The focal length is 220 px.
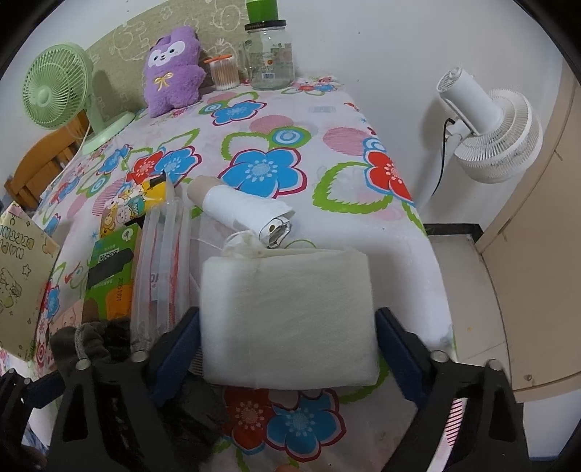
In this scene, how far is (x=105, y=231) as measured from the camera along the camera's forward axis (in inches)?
5.40

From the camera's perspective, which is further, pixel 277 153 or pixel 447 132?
pixel 447 132

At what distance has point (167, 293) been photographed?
0.105 metres

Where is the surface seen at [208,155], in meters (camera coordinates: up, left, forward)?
(0.100, 0.086, 0.215)

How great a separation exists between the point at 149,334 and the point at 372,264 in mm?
135

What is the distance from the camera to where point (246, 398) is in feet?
0.313

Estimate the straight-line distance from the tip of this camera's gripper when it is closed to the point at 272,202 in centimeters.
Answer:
6.9

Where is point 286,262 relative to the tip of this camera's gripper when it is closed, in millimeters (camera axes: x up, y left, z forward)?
(30, 2, -23)

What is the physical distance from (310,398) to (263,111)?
0.323 metres

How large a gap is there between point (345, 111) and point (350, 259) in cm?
24.5

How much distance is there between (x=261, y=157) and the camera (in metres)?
0.202

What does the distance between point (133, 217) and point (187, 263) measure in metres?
0.072

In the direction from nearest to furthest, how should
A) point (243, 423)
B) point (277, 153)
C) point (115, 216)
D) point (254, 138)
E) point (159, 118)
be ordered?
1. point (243, 423)
2. point (115, 216)
3. point (277, 153)
4. point (254, 138)
5. point (159, 118)

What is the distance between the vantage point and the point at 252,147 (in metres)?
0.213

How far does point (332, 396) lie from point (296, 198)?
0.444ft

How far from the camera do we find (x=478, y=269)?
33.02 inches

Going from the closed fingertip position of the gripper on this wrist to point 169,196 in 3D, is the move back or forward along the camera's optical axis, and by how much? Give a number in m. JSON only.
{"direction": "forward", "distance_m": 0.027}

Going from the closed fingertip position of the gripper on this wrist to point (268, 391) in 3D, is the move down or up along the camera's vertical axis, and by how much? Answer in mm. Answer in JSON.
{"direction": "down", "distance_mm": 36}

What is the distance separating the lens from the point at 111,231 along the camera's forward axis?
13.7cm

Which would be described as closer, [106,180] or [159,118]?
[106,180]

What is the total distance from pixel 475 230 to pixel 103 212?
4.609 ft

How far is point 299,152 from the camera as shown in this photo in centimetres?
20.1

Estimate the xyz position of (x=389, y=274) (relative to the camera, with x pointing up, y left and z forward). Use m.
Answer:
(-0.016, -0.062, 0.128)

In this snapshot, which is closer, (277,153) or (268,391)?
(268,391)

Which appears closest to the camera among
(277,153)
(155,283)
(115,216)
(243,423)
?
(243,423)

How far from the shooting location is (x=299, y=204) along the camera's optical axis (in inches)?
6.44

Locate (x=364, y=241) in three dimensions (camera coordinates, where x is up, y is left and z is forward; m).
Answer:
(0.005, -0.049, 0.141)
